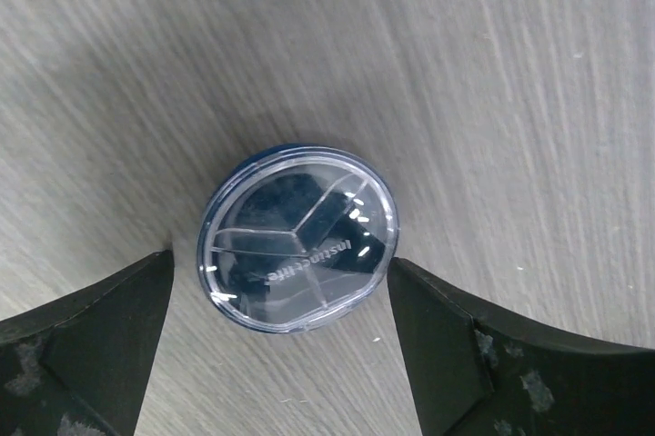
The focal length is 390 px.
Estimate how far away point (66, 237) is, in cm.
14.1
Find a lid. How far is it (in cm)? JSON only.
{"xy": [299, 233], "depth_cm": 14.2}
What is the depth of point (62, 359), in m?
0.08
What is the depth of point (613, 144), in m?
0.17
